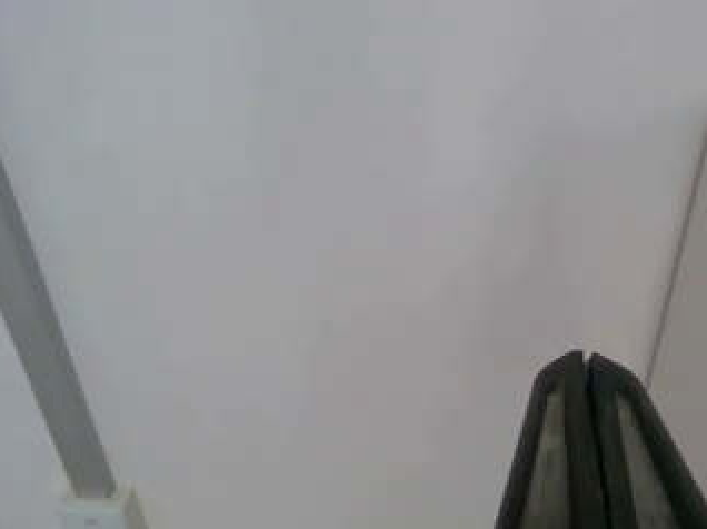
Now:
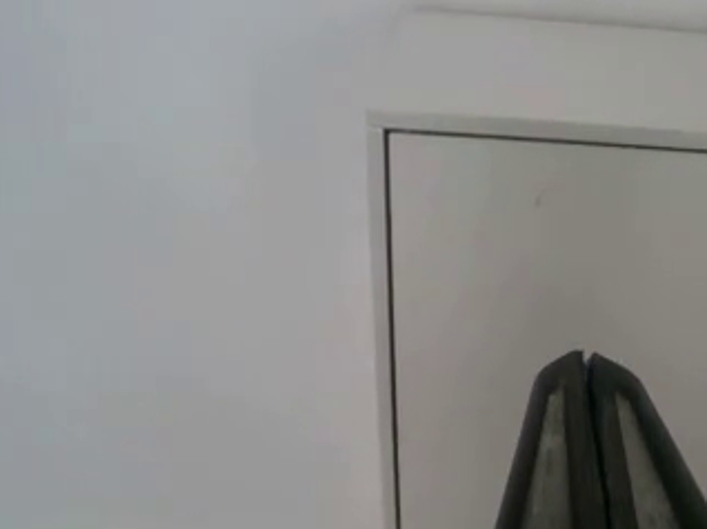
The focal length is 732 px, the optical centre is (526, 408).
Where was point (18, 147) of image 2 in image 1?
[281, 241]
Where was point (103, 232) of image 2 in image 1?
[349, 320]
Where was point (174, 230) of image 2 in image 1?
[421, 318]
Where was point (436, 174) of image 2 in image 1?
out of view
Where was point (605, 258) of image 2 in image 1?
out of view
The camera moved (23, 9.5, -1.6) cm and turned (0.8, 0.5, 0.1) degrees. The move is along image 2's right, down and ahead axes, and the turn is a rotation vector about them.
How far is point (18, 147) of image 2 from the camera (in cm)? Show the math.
Same point in image 1: (281, 241)
Lens distortion: small
Without the rotation = (281, 241) rotated by (-0.8, -0.5, -0.1) degrees = (274, 252)
Parallax in x = 274 − 18 = 256 px
Pixels from centre = 274 − 526 = -252 px
Depth = (focal length × move right − pixels from centre × move ahead) / parallax = (732 × 23 − (-252) × (-1.6)) / 256 = (16836 − 403.2) / 256 = 16432.8 / 256 = 64.2 cm
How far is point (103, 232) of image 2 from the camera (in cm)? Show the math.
Same point in image 1: (349, 320)
Lens distortion: small
Without the rotation = (349, 320) rotated by (-0.8, -0.5, -0.1) degrees = (342, 330)
Parallax in x = 342 − 103 = 239 px
Pixels from centre = 342 − 526 = -184 px
Depth = (focal length × move right − pixels from centre × move ahead) / parallax = (732 × 23 − (-184) × (-1.6)) / 239 = (16836 − 294.4) / 239 = 16541.6 / 239 = 69.2 cm
